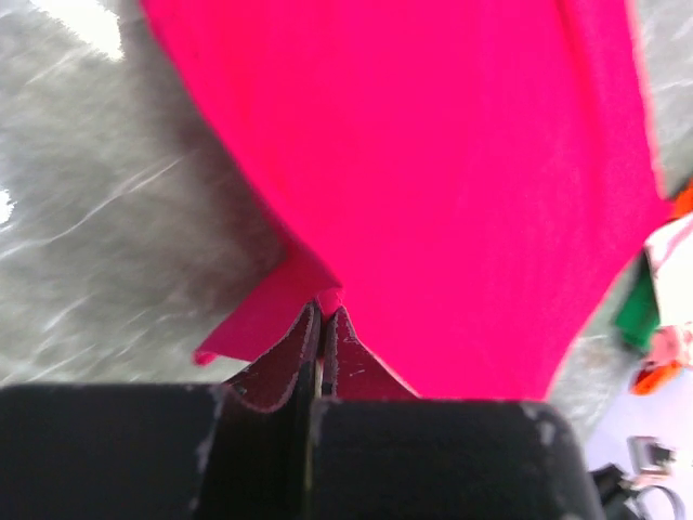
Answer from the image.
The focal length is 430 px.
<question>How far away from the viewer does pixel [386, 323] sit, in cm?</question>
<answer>40.0 cm</answer>
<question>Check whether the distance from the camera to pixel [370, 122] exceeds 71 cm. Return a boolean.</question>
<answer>false</answer>
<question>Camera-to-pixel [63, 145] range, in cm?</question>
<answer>21.9 cm</answer>
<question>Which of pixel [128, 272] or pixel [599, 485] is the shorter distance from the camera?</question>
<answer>pixel [128, 272]</answer>
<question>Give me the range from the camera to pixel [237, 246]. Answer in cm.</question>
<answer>29.1 cm</answer>
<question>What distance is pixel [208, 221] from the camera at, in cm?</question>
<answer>27.4 cm</answer>
